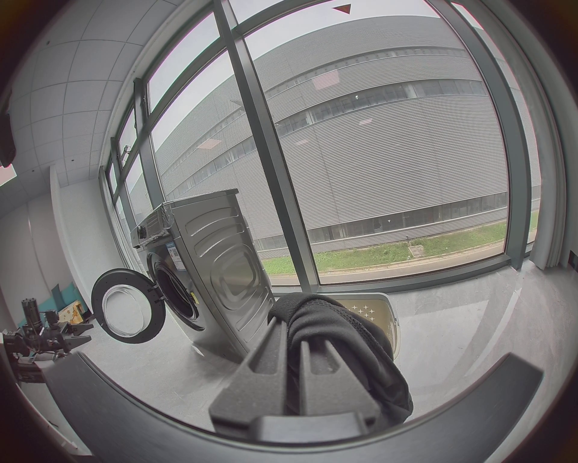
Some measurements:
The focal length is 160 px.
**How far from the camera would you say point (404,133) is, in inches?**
Depth: 24 inches.

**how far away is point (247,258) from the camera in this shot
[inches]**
I'd estimate 29 inches.

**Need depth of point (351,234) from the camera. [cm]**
Maybe 88 centimeters.

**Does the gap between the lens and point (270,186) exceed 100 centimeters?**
no

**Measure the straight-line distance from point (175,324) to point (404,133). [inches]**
Just about 84 inches.

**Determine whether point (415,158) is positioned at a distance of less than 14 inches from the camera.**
no

